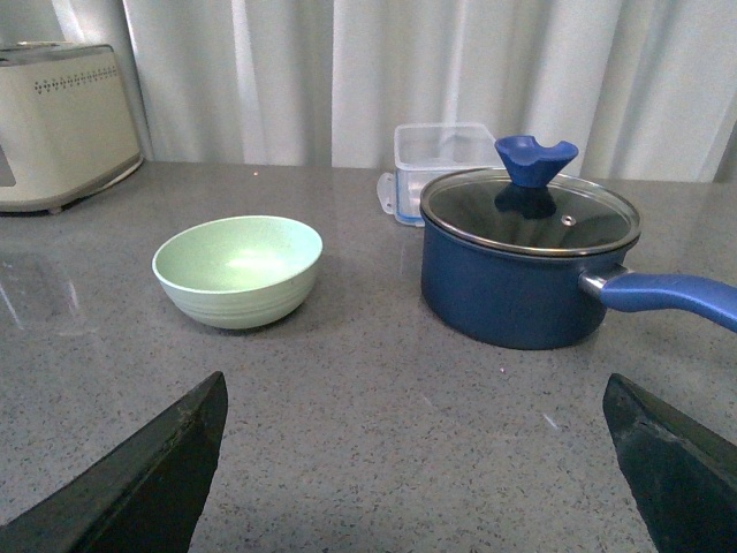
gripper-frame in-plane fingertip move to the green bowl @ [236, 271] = 129 millimeters left / 130 millimeters down
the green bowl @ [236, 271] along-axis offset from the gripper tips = 288 millimeters
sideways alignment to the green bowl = 129 millimeters left
